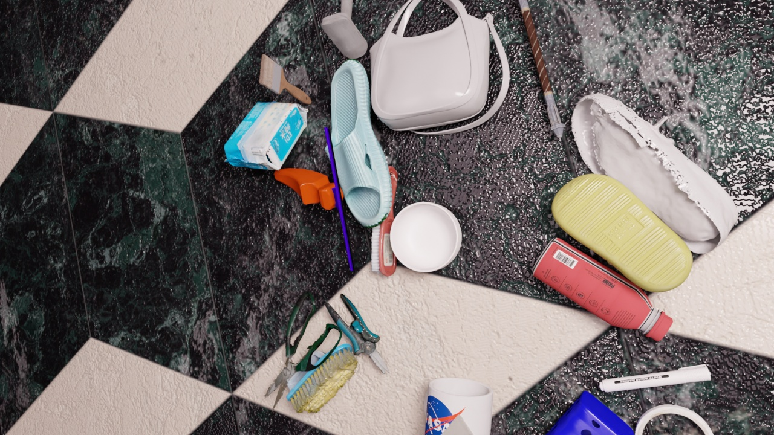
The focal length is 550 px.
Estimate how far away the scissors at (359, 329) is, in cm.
88.3
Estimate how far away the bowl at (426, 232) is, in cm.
83.0
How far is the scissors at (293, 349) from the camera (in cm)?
91.5
